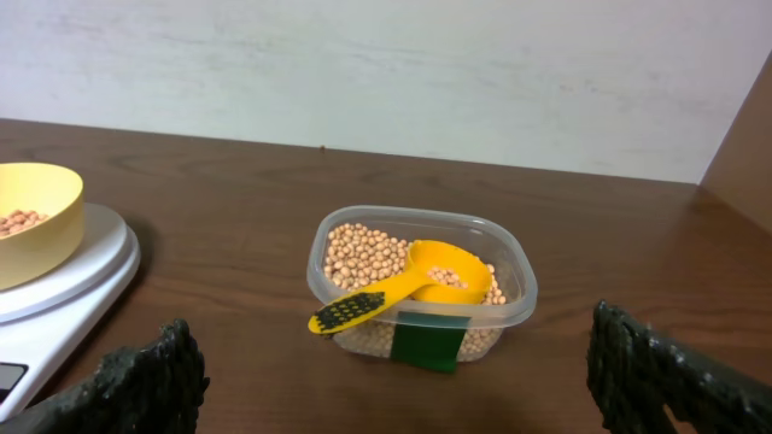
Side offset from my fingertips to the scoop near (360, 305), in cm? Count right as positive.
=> -1.3
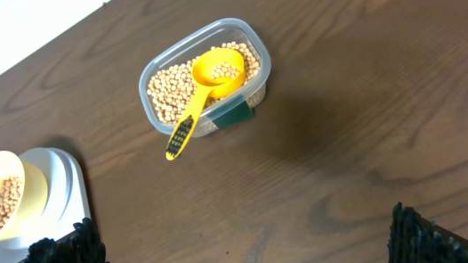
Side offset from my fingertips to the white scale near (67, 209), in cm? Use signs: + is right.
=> -23.3
